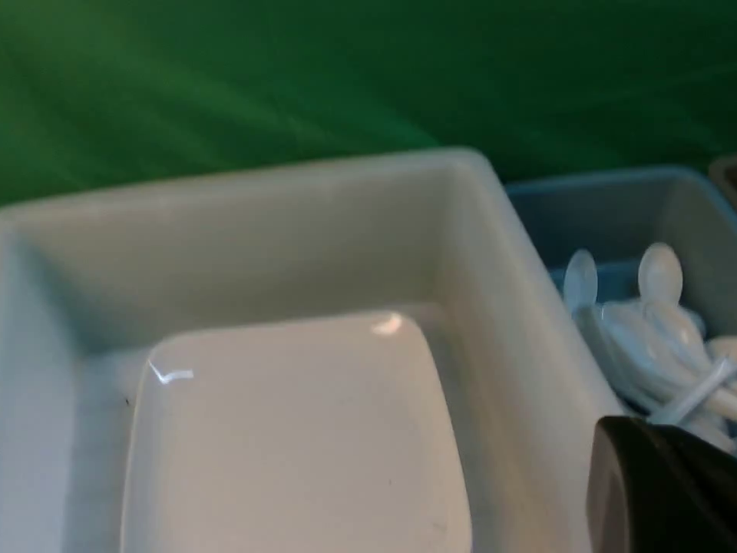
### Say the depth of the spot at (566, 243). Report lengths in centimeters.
66.9cm.

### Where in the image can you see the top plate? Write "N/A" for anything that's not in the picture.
(292, 438)

